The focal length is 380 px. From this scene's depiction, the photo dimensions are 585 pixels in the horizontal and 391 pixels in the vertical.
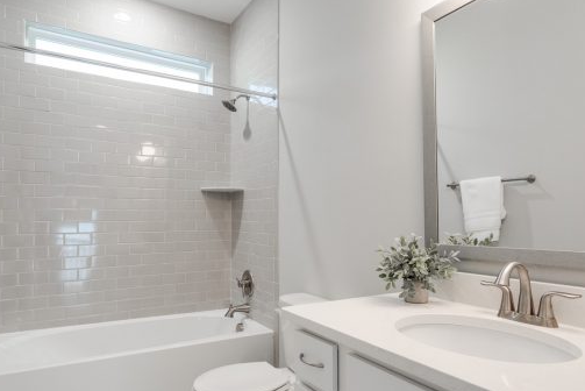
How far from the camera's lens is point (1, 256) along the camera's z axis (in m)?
2.50

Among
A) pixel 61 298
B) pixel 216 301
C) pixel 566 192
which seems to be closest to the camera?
pixel 566 192

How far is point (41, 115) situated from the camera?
267 centimetres

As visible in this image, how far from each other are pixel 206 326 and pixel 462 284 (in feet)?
7.31

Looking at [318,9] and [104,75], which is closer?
[318,9]

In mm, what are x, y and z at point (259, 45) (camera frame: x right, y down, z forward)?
(-250, -1152, 2953)

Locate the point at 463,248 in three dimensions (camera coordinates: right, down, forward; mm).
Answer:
(611, 189, 1326)

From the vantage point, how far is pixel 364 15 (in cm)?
188

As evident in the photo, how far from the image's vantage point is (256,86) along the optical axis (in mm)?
3008

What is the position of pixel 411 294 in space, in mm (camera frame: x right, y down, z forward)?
(412, 345, 1286)

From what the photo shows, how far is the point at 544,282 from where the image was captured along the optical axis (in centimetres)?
110

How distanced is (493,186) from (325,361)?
0.80 metres

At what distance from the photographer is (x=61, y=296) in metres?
2.68

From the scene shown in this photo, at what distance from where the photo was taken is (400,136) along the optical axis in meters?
1.65

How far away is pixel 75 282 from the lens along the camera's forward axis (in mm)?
2727

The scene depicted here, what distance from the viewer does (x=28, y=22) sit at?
269 centimetres

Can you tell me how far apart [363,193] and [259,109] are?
1.38 metres

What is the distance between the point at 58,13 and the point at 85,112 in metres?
0.72

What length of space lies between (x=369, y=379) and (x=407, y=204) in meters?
0.88

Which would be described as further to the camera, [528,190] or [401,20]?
[401,20]

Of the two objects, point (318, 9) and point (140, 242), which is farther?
point (140, 242)

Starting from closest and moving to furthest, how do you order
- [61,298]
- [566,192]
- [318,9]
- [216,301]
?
1. [566,192]
2. [318,9]
3. [61,298]
4. [216,301]

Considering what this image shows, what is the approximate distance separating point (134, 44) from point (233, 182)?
1.33 meters
